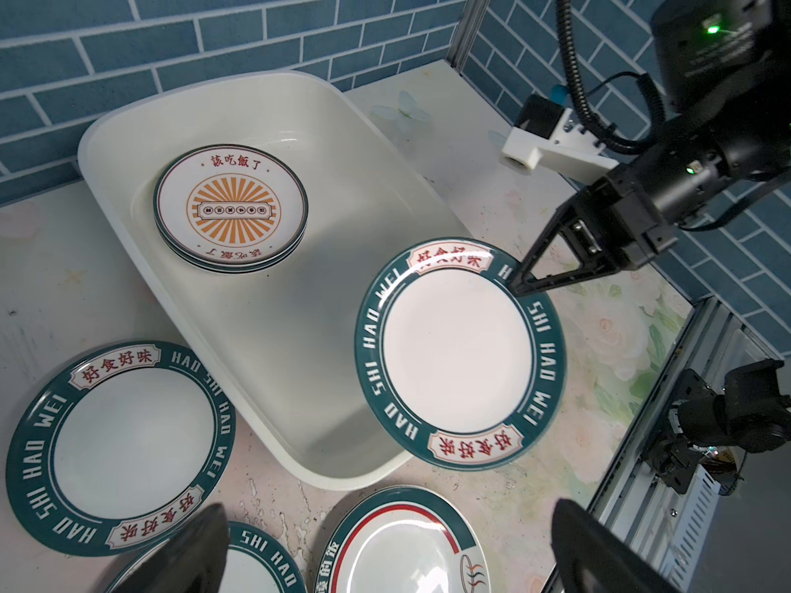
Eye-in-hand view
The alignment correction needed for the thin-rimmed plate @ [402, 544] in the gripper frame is 18 millimetres right and 270 millimetres down.
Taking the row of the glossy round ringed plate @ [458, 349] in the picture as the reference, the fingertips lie below it.
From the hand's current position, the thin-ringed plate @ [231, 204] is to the left.
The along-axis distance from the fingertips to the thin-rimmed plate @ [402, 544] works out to 159 millimetres.
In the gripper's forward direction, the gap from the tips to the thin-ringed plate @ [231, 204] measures 394 millimetres.
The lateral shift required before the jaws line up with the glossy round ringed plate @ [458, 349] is 62 millimetres right.
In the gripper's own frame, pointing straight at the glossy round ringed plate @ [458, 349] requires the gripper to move down.
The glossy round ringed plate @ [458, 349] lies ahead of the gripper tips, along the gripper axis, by 180 millimetres.
